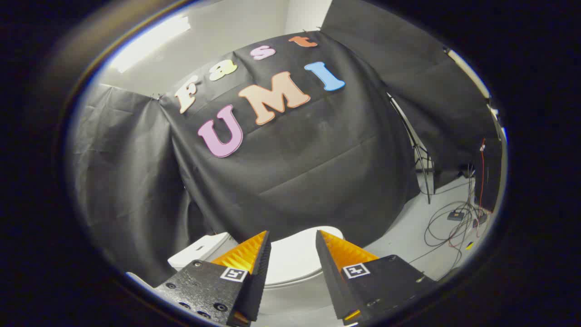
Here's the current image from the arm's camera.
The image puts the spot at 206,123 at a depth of 83 cm.
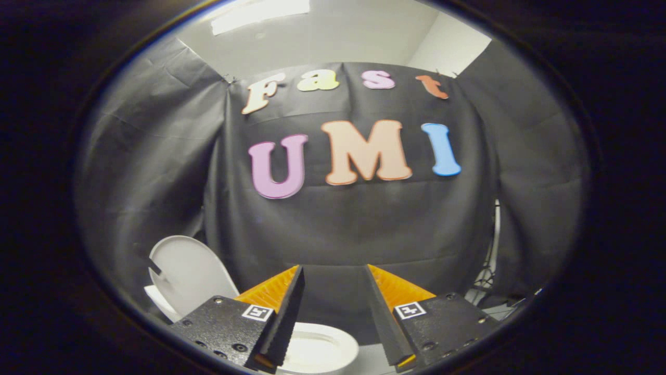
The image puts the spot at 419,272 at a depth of 60 cm.
